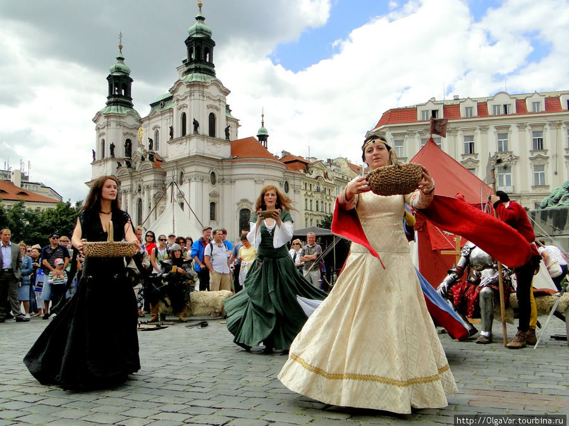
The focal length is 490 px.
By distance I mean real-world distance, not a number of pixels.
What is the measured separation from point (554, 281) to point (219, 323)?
6019 mm

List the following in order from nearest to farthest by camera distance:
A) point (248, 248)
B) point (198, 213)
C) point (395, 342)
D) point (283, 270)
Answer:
point (395, 342)
point (283, 270)
point (248, 248)
point (198, 213)

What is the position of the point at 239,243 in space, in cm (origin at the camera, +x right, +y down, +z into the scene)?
(-123, 85, 1363)

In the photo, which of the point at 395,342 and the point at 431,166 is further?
the point at 431,166

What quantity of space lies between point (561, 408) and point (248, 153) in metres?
52.9

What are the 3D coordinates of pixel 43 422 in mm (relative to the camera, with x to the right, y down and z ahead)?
(-1624, 1411, 3322)

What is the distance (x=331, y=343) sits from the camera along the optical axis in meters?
3.54

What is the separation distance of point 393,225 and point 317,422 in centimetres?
151

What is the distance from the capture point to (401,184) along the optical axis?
11.1 feet

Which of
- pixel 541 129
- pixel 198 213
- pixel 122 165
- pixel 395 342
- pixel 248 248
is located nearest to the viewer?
pixel 395 342

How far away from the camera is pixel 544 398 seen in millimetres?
3783

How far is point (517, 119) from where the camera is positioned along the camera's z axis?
139 feet

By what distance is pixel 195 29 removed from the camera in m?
56.5

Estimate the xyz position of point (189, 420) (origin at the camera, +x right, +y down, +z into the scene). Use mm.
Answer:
(-637, 1390, 3303)

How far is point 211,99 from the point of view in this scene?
53750 millimetres

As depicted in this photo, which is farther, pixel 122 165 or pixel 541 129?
pixel 122 165

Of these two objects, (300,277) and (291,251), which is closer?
(300,277)

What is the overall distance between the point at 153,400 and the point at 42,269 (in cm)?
1000

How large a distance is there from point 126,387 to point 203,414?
4.10 ft

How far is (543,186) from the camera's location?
136 feet

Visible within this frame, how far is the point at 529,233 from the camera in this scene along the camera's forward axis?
6207 millimetres

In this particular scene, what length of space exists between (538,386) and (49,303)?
11660 millimetres

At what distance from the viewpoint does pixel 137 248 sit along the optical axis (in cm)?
464
